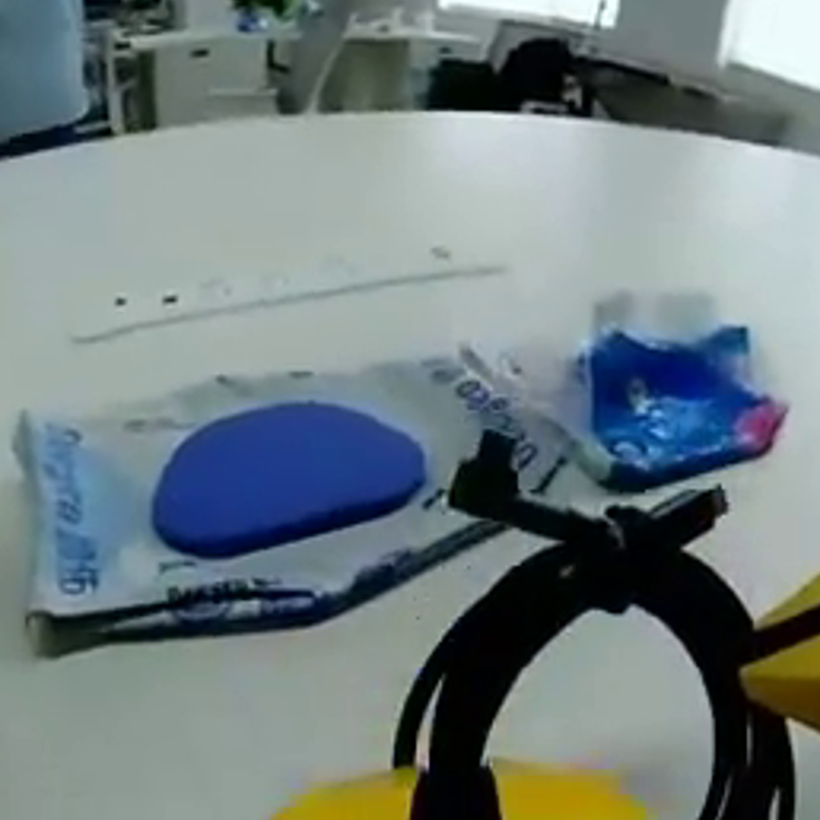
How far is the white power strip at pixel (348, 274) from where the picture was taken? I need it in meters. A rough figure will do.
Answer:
Close to 0.43 meters.
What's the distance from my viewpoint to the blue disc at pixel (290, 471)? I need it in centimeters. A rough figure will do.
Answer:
The blue disc at pixel (290, 471) sits about 26 centimeters away.
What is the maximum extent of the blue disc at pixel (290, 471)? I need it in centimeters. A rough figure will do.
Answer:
11 centimeters, roughly.
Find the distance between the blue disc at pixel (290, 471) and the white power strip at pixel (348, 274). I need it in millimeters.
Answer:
roughly 217 millimeters
